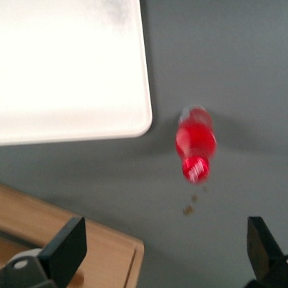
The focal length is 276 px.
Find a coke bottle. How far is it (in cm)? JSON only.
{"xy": [195, 142], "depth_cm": 31.0}
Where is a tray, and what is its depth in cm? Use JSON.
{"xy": [42, 49], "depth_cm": 41.7}
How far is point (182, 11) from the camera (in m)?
0.40
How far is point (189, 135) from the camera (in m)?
0.32
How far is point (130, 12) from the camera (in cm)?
39.9
